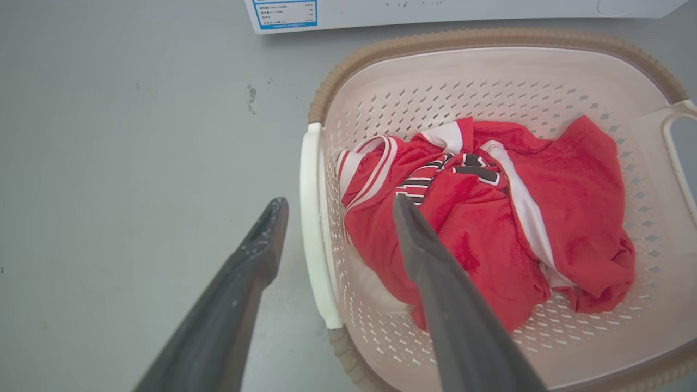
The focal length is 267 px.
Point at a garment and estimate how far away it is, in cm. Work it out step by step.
Position in the image: (490, 217)
Edge pixels: (355, 247), (624, 202)
Size in pixels = √((624 − 355)² + (247 − 202)²) = 273 px
Physical size ≈ 25.9 cm
Depth = focal length × physical size ÷ size in pixels = 267 × 25.9 ÷ 273 = 25.3 cm
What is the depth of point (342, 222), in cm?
27.5
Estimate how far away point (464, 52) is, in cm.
20.8
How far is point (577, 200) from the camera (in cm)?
25.5
